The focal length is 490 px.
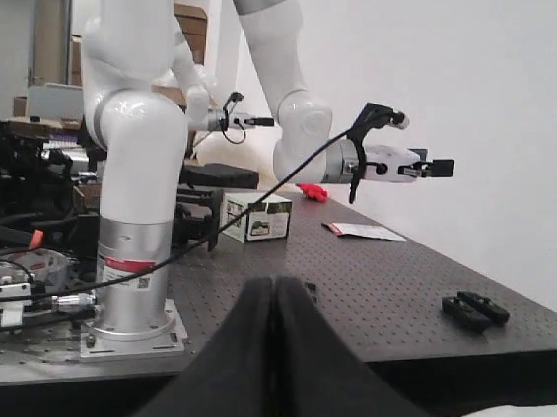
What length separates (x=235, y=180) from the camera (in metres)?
1.926

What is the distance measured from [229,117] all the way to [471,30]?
0.811 meters

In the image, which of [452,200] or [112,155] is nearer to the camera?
[112,155]

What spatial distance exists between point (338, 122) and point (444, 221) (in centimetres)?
64.0

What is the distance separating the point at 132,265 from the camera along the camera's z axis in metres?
0.623

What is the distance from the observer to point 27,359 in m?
0.582

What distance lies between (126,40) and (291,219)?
0.912 metres

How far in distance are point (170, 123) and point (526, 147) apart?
2.579ft

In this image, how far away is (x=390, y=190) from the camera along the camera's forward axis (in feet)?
4.931

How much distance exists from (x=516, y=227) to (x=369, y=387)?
1115 mm

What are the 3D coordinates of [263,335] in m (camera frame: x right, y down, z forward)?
(-0.003, 0.024, 0.093)

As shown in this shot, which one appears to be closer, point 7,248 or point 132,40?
point 132,40

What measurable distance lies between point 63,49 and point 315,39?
375.5 centimetres

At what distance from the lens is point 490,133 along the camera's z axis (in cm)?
111.9

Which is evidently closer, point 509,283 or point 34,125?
point 509,283

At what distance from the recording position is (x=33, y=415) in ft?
1.819

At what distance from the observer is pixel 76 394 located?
56.6 cm

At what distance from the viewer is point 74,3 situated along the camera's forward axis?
15.444 ft

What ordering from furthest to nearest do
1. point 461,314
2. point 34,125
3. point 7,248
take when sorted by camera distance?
point 34,125
point 461,314
point 7,248

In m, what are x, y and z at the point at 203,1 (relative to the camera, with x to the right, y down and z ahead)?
(-0.621, -1.717, 3.949)

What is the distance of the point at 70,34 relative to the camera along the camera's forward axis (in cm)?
475.6

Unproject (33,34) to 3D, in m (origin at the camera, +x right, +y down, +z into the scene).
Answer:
(-2.383, -1.686, 4.633)

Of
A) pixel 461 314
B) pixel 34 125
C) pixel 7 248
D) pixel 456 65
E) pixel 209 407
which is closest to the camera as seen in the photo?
pixel 209 407
